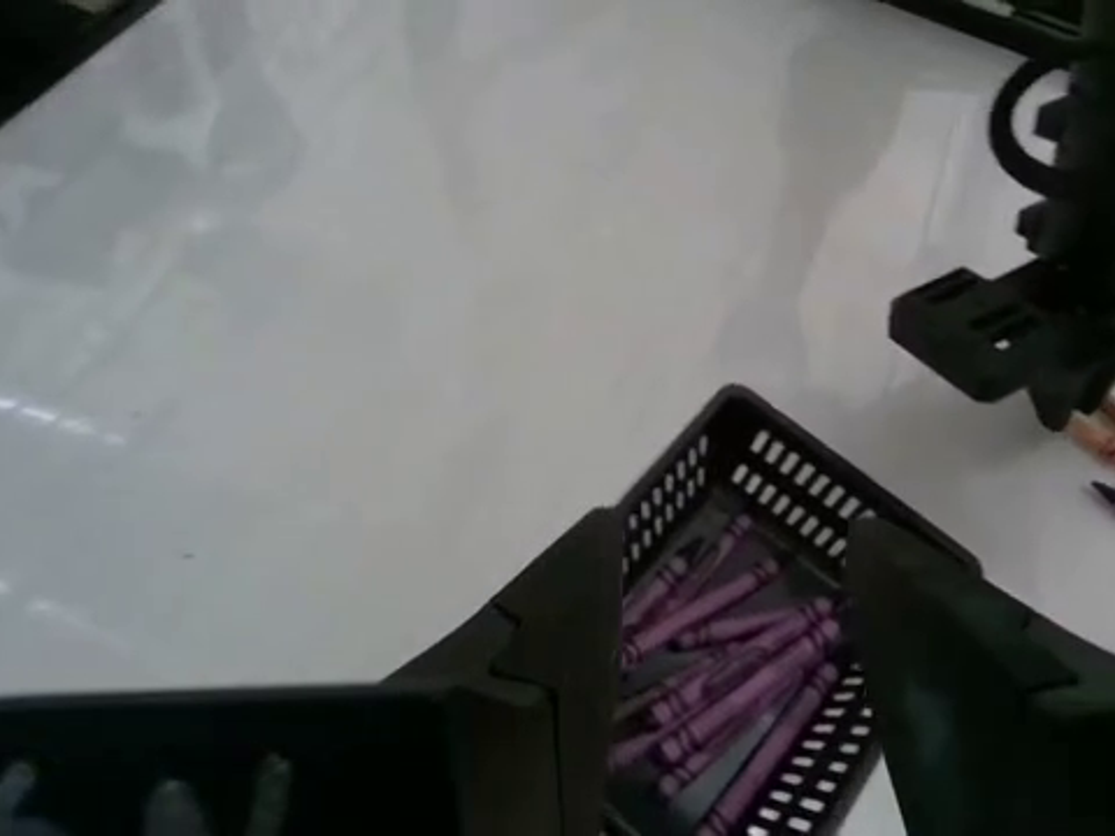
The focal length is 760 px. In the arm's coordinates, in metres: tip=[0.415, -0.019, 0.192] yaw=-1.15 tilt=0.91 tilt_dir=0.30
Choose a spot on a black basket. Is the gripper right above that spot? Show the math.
Black basket: at (744, 463)
Going straight down, the gripper lands at: (607, 744)
Offset right in the image ≈ 0.048 m
Offset up in the image ≈ 0.102 m
Image right, in the arm's axes = (cos(yaw), sin(yaw)) = (cos(-1.15), sin(-1.15)) = (0.408, -0.913)
Image up, in the arm's axes = (-sin(yaw), cos(yaw)) = (0.913, 0.408)
Move = offset right × image right + offset up × image up = 0.048 × (0.408, -0.913) + 0.102 × (0.913, 0.408) = (0.113, -0.002) m
Target = tip + move = (0.415, -0.019) + (0.113, -0.002) = (0.528, -0.021) m
Length of the move = √(0.113² + (-0.002)²) = 0.113 m
Lined up (within 0.02 m)? 0.113 ≥ 0.02, so no
